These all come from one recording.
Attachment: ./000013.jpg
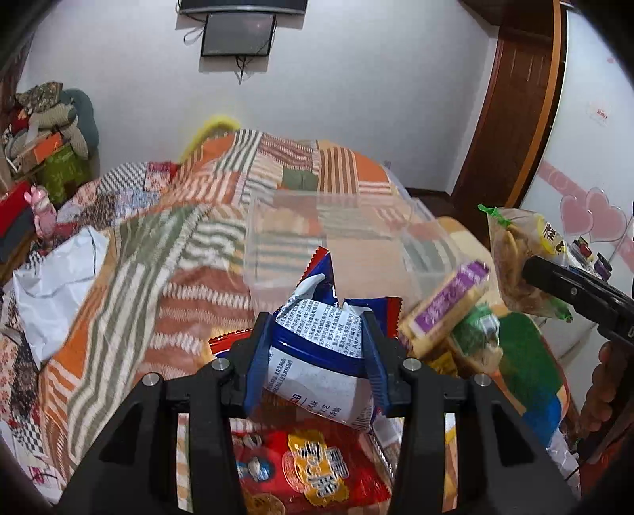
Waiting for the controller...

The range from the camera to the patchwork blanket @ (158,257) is 0.277 m.
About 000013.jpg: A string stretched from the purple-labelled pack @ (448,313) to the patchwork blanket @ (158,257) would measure 0.351 m.
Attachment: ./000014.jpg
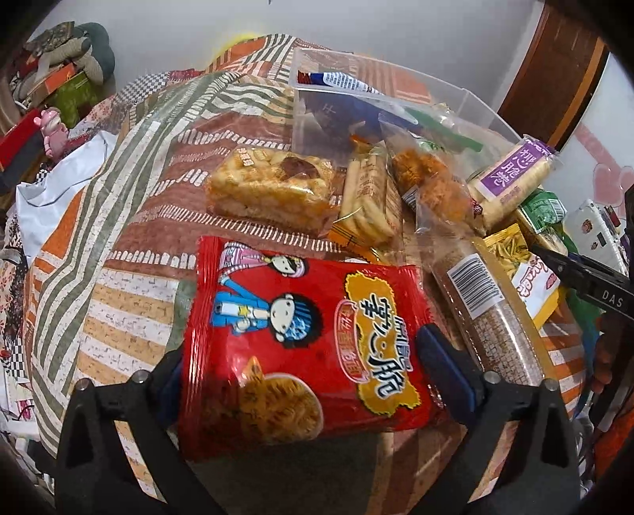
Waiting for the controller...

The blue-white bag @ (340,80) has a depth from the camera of 0.146 m.
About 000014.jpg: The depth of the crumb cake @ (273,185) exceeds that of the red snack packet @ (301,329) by 0.050 m.
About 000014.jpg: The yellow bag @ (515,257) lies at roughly 0.135 m from the camera.
